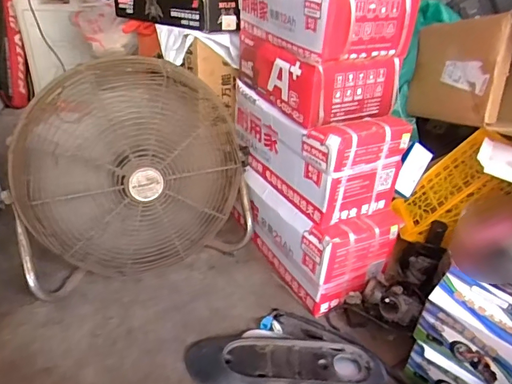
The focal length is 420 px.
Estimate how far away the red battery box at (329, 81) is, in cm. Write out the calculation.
Opposite edges: (238, 74), (395, 96)
True span: about 34.9 cm
Span in pixels = sqrt((395 - 238)^2 + (96 - 74)^2) = 159 px
Distance = focal length * true span / span in pixels = 420 * 34.9 / 159 = 92.2 cm
